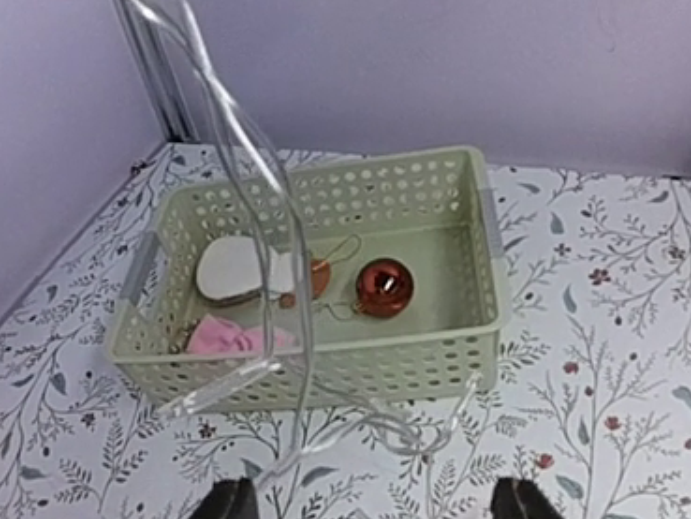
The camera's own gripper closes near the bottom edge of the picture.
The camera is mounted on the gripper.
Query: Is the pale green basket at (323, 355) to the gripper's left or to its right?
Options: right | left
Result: left
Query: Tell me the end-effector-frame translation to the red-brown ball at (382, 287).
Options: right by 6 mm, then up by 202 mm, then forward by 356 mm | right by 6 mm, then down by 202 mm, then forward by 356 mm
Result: right by 6 mm, then down by 202 mm, then forward by 356 mm
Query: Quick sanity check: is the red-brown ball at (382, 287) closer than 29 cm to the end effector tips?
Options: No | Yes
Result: No
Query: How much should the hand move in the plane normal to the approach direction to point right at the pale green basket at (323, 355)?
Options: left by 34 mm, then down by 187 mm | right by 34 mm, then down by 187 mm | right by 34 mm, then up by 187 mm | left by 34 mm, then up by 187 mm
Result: left by 34 mm, then down by 187 mm
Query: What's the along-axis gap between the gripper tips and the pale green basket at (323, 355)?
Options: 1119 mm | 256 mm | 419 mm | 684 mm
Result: 256 mm
